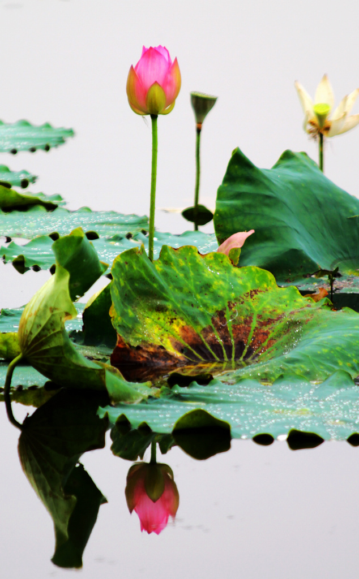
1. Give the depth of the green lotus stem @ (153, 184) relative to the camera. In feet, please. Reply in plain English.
5.3 ft.
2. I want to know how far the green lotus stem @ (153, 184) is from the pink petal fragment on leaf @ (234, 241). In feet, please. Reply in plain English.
~0.5 ft
